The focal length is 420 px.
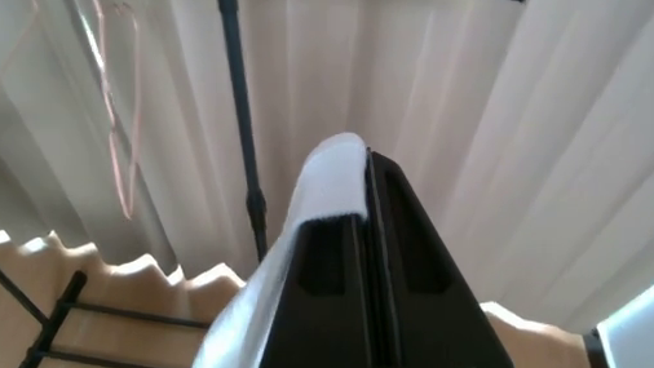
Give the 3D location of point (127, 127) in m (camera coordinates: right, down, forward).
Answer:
(-0.462, -0.132, 0.980)

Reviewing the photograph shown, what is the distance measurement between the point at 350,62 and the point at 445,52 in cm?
17.3

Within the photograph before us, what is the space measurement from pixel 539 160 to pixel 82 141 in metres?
1.096

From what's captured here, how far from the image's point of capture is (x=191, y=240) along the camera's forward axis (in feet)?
4.396

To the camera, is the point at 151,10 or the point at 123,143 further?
the point at 123,143

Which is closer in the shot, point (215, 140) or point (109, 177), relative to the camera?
point (215, 140)

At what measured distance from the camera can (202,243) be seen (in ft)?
4.510

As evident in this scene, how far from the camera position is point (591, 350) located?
4.561ft

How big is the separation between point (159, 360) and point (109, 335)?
199 millimetres

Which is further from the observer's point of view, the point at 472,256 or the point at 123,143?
the point at 472,256

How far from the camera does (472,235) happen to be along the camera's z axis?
111.2cm

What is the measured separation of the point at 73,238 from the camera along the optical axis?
1501 mm

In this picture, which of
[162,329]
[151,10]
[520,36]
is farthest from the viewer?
[162,329]

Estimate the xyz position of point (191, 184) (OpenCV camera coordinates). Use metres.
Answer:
(-0.369, 0.000, 1.166)

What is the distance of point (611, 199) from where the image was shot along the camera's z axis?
3.000ft

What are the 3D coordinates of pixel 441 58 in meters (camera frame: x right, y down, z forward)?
(0.201, -0.219, 0.737)

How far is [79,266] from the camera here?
1.527 meters

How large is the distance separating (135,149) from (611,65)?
100.0cm

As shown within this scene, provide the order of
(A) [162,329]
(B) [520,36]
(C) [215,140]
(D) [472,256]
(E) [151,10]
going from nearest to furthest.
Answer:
(B) [520,36]
(E) [151,10]
(C) [215,140]
(D) [472,256]
(A) [162,329]

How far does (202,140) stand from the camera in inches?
38.49

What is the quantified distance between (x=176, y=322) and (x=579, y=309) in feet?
4.212

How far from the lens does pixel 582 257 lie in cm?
109.4

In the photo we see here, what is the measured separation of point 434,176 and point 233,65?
0.598 m
